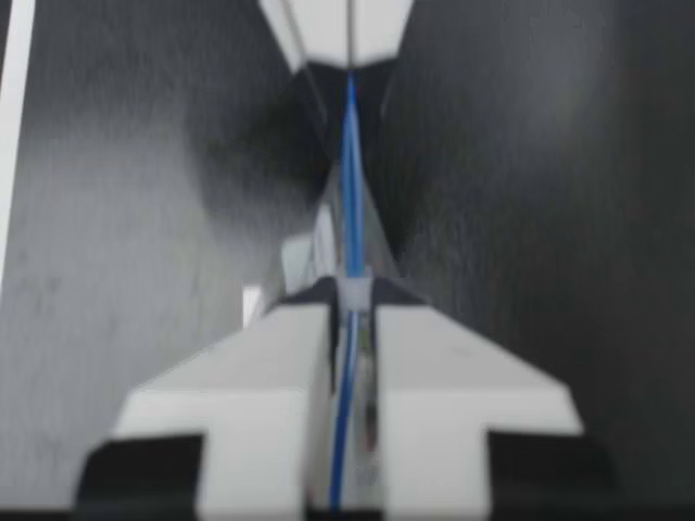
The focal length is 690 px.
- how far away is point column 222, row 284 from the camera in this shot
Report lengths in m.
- 0.291 m.
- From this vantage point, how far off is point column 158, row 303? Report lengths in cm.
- 28.8 cm.
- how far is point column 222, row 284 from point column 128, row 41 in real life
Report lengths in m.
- 0.120 m.
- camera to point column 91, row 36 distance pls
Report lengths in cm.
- 31.0 cm.
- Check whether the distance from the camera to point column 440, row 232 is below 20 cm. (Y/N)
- N.
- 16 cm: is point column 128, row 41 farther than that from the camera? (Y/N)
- Y.
